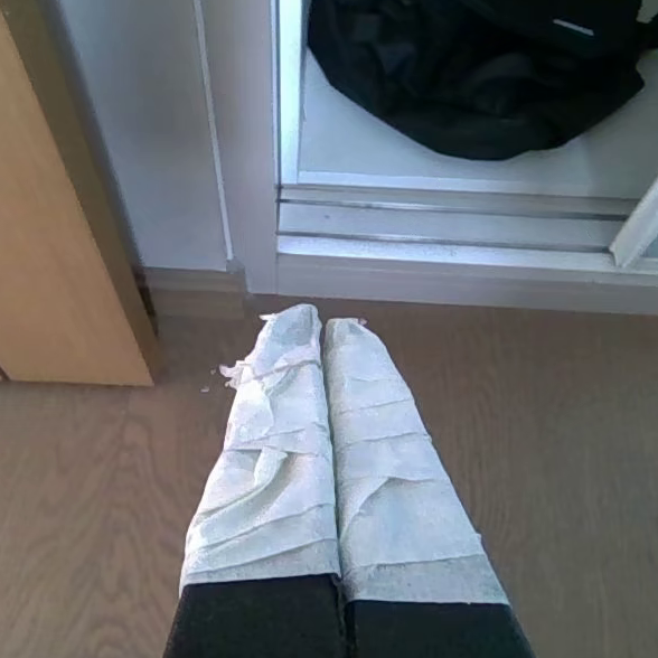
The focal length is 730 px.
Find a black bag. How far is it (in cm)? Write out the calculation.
Position in the image: (480, 43)
Edges: (315, 55), (639, 55)
Span in pixels = 639 - 315 = 324 px
Real span ≈ 35.3 cm
Distance from the camera = focal length × real span / span in pixels = 730 × 35.3 / 324 = 79.5 cm
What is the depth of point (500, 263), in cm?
75.5
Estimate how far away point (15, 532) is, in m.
0.72
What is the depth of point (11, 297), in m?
0.59
